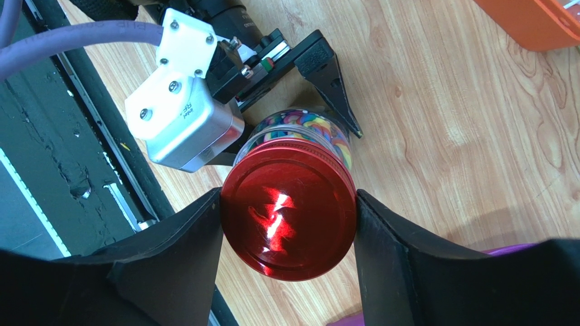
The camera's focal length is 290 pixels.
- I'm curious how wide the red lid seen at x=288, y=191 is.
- Around 0.060 meters, I'd say.
